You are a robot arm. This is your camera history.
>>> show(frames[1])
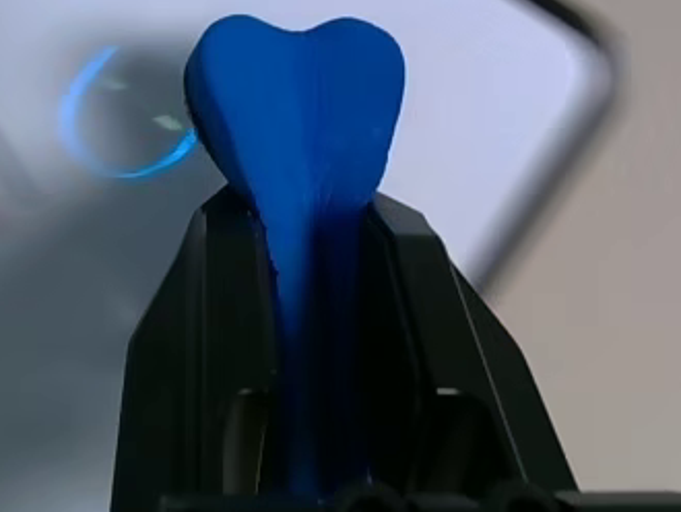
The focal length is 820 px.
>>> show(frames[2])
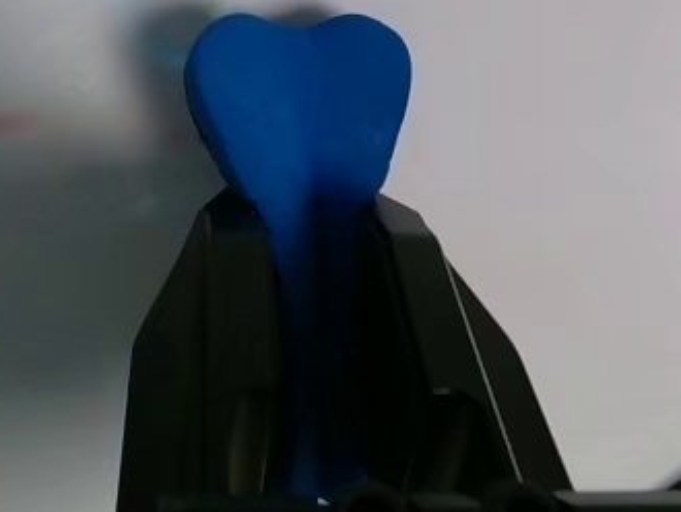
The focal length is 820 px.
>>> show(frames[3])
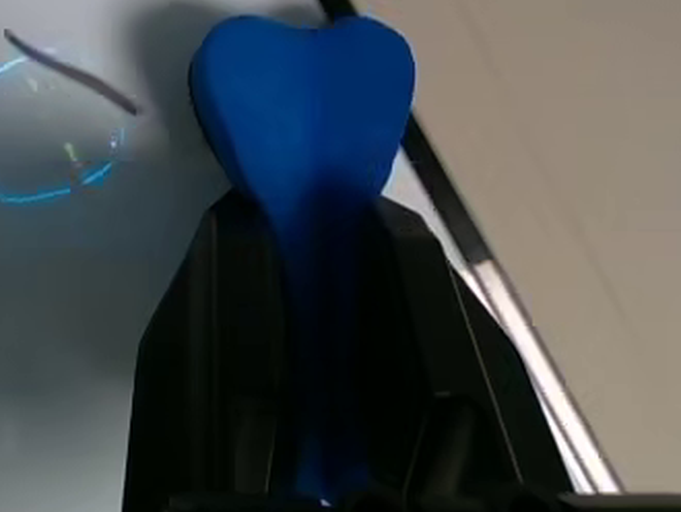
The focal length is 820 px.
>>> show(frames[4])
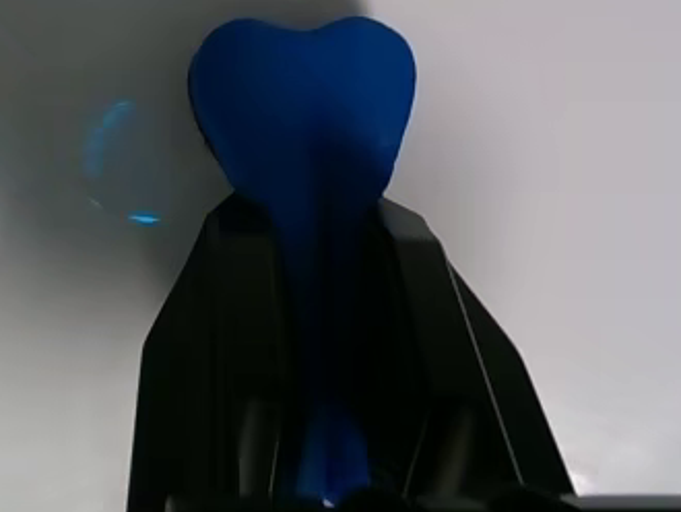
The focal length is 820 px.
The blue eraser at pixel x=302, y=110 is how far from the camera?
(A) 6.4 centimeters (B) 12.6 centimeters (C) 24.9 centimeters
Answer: B
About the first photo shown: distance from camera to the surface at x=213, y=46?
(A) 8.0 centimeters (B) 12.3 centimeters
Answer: B
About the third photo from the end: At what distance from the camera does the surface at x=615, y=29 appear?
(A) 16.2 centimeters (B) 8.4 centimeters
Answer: A
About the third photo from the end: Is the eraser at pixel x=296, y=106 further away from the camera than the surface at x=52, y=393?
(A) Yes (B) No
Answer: B
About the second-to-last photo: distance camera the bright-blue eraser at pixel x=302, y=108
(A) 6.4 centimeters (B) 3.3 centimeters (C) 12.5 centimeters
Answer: C
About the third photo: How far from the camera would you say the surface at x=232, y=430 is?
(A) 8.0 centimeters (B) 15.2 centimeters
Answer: A
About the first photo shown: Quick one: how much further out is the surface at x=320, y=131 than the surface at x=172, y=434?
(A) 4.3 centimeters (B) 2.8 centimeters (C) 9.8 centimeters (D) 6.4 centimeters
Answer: A
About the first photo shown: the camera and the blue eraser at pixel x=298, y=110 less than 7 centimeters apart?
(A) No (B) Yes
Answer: A
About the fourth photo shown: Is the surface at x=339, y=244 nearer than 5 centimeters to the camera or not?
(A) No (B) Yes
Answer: A
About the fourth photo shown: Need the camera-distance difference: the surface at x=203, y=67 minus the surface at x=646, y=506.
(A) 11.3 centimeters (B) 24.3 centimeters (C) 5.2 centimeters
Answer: C
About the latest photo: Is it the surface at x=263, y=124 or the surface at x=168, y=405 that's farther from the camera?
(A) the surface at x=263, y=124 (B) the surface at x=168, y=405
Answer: A
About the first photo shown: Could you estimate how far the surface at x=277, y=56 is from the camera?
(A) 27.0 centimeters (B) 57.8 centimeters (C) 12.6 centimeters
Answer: C
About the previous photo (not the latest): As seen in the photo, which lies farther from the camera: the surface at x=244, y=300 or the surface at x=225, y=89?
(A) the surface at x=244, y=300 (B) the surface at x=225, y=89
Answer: B
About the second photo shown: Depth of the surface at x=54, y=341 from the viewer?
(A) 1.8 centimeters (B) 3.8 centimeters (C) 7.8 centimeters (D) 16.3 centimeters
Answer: D
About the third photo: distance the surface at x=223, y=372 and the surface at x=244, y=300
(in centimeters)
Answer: 1.2 centimeters
